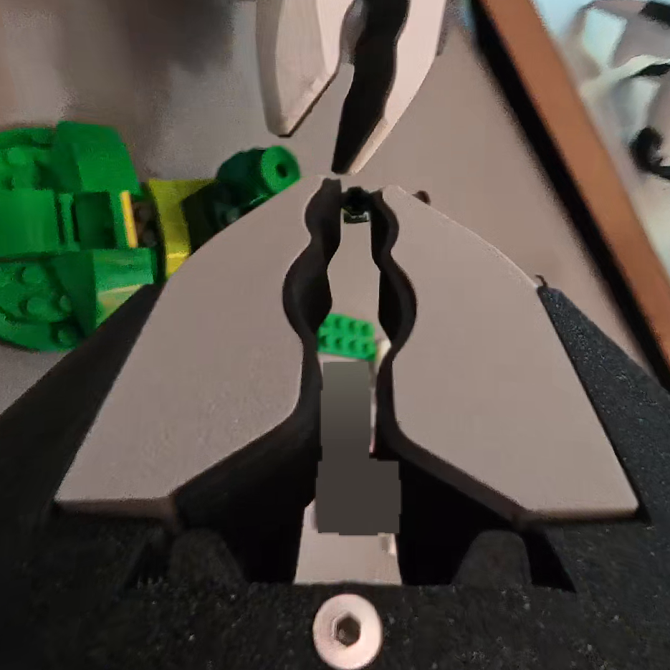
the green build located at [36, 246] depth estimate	143 millimeters.
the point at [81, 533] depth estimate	66 millimeters.
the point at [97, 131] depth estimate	163 millimeters.
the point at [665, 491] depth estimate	67 millimeters.
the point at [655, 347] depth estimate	528 millimeters.
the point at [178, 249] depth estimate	174 millimeters.
